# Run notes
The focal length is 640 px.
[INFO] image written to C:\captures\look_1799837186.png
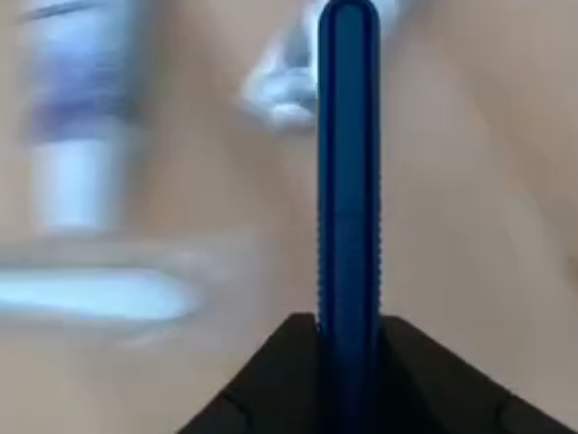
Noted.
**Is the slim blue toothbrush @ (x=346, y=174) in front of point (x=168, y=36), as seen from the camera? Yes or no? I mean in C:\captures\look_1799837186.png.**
Yes

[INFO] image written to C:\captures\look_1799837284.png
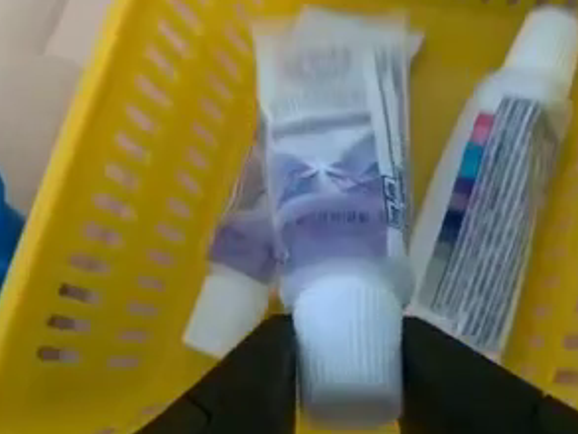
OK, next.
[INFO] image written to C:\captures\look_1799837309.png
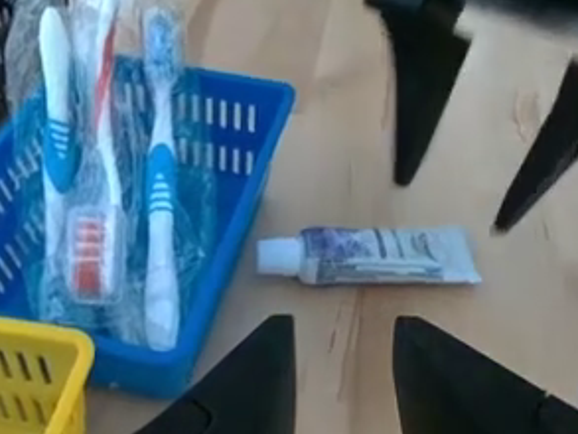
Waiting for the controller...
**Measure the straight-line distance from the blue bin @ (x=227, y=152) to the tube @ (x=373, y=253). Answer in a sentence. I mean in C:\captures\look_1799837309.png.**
That's roughly 94 mm.

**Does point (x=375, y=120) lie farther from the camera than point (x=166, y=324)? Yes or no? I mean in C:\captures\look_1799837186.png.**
No

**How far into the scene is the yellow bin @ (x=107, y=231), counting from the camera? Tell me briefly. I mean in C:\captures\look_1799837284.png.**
About 142 mm.

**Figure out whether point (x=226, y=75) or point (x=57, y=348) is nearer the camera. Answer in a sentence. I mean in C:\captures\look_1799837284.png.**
That would be point (x=57, y=348).

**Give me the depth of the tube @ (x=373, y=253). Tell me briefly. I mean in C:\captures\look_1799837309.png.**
Around 279 mm.

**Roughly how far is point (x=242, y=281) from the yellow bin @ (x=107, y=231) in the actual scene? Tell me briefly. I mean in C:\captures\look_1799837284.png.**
Close to 33 mm.

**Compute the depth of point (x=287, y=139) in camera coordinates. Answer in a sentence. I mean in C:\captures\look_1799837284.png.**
The depth is 143 mm.

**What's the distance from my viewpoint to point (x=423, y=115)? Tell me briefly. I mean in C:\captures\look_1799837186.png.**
Approximately 158 mm.

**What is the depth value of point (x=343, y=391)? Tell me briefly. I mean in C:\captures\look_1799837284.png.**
Close to 93 mm.

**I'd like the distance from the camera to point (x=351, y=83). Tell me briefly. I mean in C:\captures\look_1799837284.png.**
152 mm or so.

